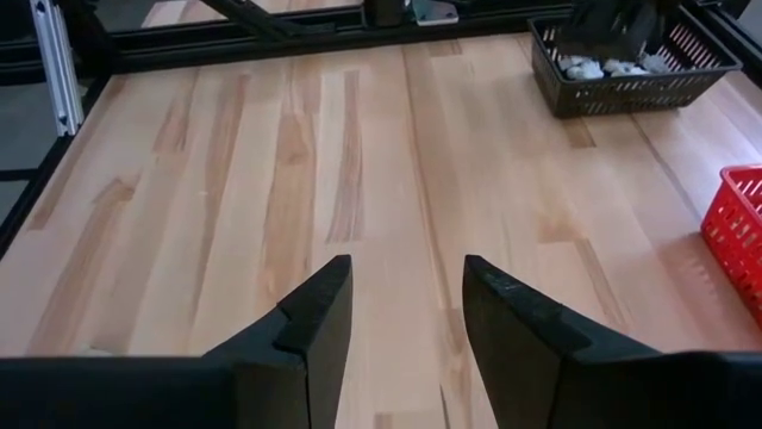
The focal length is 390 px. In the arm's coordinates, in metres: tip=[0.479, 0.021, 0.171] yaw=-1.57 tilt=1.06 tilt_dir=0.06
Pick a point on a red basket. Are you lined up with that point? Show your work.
Red basket: pixel (731, 225)
Going straight down, the gripper lands at: (425, 420)
Offset right in the image ≈ 0.215 m
Offset up in the image ≈ 0.107 m
Image right, in the arm's axes = (cos(yaw), sin(yaw)) = (cos(-1.57), sin(-1.57)) = (0.001, -1.000)
Image up, in the arm's axes = (-sin(yaw), cos(yaw)) = (1.000, 0.001)
Move = offset right × image right + offset up × image up = 0.215 × (0.001, -1.000) + 0.107 × (1.000, 0.001) = (0.107, -0.215) m
Target = tip + move = (0.479, 0.021) + (0.107, -0.215) = (0.586, -0.194) m
Distance to move = √(0.107² + (-0.215)²) = 0.240 m
Lined up (within 0.02 m)? 0.240 ≥ 0.02, so no
